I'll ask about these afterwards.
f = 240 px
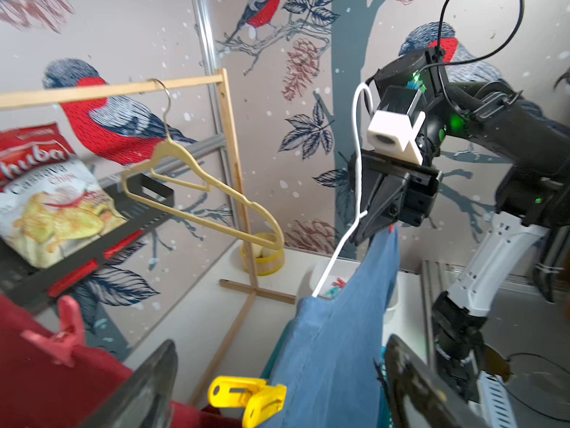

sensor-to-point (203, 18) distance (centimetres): 76.2
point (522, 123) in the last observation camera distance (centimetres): 31.2
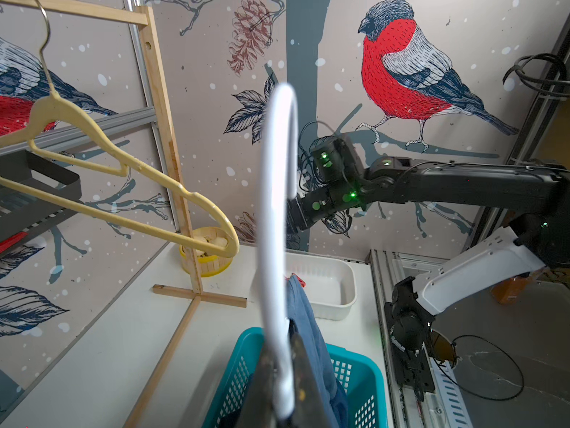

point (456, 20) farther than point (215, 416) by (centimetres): 17.3
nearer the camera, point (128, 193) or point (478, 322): point (478, 322)
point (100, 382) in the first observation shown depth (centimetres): 16.1
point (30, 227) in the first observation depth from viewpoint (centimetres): 37.7
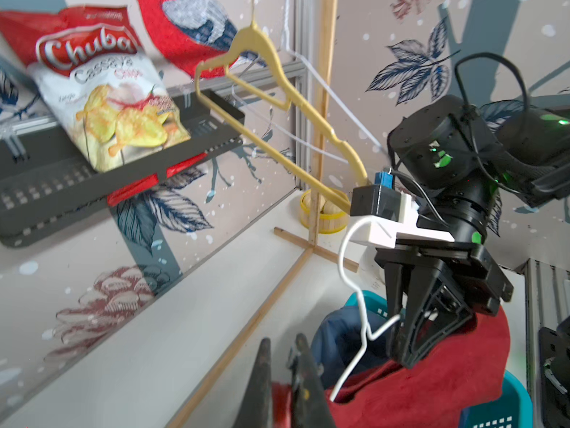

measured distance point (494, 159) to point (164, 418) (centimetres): 58.2
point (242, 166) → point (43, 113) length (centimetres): 48.2
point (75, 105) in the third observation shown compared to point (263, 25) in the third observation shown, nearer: point (75, 105) in the third observation shown
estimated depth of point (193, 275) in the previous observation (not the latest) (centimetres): 62.2
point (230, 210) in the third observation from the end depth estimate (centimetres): 109.2
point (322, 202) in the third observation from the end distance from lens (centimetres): 91.9
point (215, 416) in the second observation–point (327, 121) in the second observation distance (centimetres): 66.3
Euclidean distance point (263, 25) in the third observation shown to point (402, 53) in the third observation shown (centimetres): 37.3
